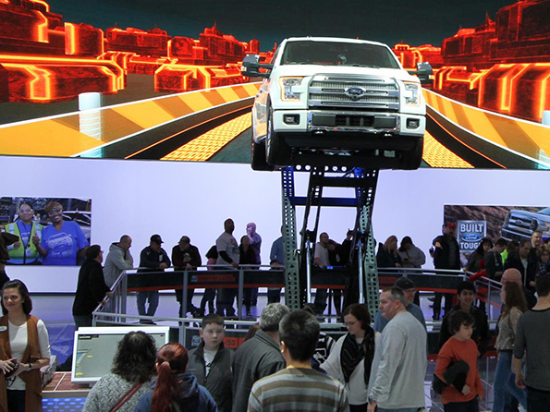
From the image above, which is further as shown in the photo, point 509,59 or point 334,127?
point 509,59

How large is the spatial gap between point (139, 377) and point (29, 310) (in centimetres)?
208

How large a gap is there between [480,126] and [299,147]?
1028 cm

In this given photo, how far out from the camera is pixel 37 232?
1590 centimetres

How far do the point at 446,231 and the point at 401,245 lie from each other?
1069 millimetres

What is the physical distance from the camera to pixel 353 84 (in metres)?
7.55

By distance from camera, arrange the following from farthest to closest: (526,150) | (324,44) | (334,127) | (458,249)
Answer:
1. (526,150)
2. (458,249)
3. (324,44)
4. (334,127)

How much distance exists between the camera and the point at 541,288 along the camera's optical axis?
19.4 feet

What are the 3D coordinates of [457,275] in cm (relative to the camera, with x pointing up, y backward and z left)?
(-125, -1297, -325)

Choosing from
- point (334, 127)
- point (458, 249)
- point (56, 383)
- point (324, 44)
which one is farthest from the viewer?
point (458, 249)

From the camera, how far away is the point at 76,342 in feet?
17.8

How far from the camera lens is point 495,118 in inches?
665

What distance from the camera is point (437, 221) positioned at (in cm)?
1690

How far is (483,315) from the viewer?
7061 mm

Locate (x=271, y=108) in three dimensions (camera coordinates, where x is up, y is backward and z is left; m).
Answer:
(1.05, -7.83, 0.04)

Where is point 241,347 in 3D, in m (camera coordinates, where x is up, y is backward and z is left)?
(-0.92, -4.75, 0.22)

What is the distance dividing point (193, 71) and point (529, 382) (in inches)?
481

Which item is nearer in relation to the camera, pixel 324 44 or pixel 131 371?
pixel 131 371

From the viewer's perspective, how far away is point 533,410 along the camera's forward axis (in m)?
5.92

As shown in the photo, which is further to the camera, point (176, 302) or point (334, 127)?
point (176, 302)

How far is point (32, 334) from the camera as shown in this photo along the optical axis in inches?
213

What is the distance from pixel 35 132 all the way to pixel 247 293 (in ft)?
19.6

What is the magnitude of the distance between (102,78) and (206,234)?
4.14m
